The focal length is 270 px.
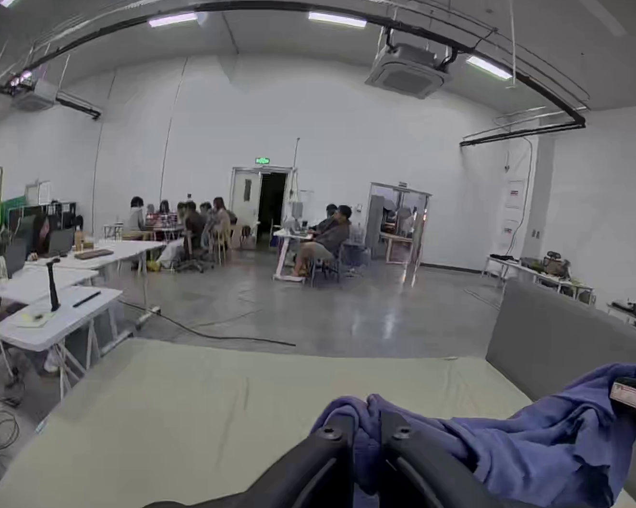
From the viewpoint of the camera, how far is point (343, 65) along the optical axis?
6.23 meters

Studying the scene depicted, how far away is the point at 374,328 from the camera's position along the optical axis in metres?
2.88

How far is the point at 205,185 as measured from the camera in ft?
21.45

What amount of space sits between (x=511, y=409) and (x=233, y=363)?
123.5cm

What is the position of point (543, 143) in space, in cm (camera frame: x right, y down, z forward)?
(602.2, -344.1, 550.2)

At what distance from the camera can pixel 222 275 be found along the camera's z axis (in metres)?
4.36

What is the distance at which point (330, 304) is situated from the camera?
350.0cm

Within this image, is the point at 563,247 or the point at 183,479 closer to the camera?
the point at 183,479

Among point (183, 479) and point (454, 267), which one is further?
point (454, 267)

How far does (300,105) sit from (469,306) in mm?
6030

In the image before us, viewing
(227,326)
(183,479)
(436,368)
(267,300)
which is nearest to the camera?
(183,479)

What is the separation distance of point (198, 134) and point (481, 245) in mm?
8453

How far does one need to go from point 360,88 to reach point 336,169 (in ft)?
7.63

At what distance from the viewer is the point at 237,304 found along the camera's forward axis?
3.16 metres

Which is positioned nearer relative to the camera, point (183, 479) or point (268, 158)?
point (183, 479)

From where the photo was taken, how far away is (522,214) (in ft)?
20.01

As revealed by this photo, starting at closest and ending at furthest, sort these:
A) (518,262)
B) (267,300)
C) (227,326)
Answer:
(227,326) < (267,300) < (518,262)

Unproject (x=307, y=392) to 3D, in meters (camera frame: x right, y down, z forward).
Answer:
(-0.054, 0.526, 0.954)

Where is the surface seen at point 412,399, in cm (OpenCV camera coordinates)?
(36.1, 57.4, 92.4)

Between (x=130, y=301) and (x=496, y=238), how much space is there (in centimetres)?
883.8

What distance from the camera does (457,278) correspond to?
6.34 m

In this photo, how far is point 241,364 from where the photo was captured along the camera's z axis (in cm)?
110.4

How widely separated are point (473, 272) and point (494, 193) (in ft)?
8.40
